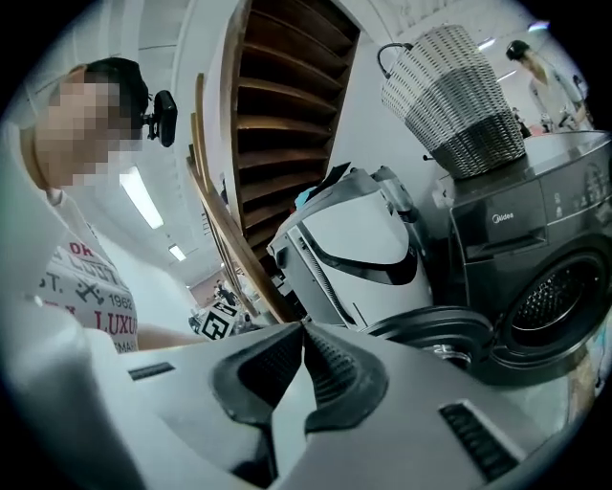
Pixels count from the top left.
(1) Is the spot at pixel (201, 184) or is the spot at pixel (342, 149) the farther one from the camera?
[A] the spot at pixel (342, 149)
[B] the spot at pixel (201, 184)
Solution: A
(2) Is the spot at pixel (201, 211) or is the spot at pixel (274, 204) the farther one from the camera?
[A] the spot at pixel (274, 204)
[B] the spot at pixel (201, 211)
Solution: B
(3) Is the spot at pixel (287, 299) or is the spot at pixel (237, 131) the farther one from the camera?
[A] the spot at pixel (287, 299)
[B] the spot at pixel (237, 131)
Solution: A
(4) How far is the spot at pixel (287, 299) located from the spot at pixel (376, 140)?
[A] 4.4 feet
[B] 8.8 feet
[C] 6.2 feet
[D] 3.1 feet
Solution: C
